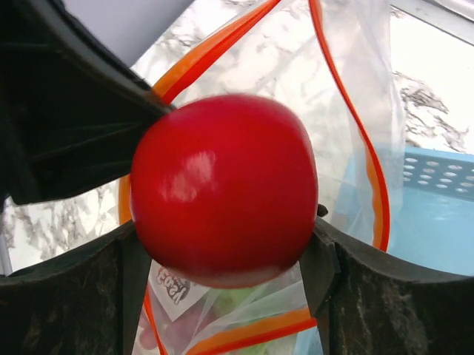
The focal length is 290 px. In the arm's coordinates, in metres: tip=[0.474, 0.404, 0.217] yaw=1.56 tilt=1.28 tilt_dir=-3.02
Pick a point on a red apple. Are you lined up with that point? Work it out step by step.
Red apple: at (224, 181)
Spot straight below the gripper: (225, 214)
Error right in the image: about 0.024 m
Error up in the image: about -0.004 m
Image right, in the arm's axes = (cos(yaw), sin(yaw)) = (cos(1.56), sin(1.56)) = (0.011, 1.000)
Image up, in the arm's axes = (-sin(yaw), cos(yaw)) = (-1.000, 0.011)
Move = error right * image right + error up * image up = 0.024 * (0.011, 1.000) + (-0.004) * (-1.000, 0.011) = (0.004, 0.024) m
Target = tip + move = (0.474, 0.404) + (0.004, 0.024) = (0.478, 0.428) m
Length of the move = sqrt(0.004^2 + 0.024^2) = 0.024 m
Lined up (within 0.02 m)? 0.024 >= 0.02, so no
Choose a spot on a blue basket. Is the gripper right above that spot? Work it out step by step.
Blue basket: at (432, 236)
Spot straight below the gripper: (225, 214)
Error right in the image: about 0.125 m
Error up in the image: about 0.008 m, after correcting for the viewing angle (in raw pixels, the point is below the landing spot)
Image right, in the arm's axes = (cos(yaw), sin(yaw)) = (cos(1.56), sin(1.56)) = (0.011, 1.000)
Image up, in the arm's axes = (-sin(yaw), cos(yaw)) = (-1.000, 0.011)
Move = error right * image right + error up * image up = 0.125 * (0.011, 1.000) + 0.008 * (-1.000, 0.011) = (-0.007, 0.125) m
Target = tip + move = (0.474, 0.404) + (-0.007, 0.125) = (0.467, 0.529) m
Length of the move = sqrt((-0.007)^2 + 0.125^2) = 0.125 m
Lined up (within 0.02 m)? 0.125 >= 0.02, so no
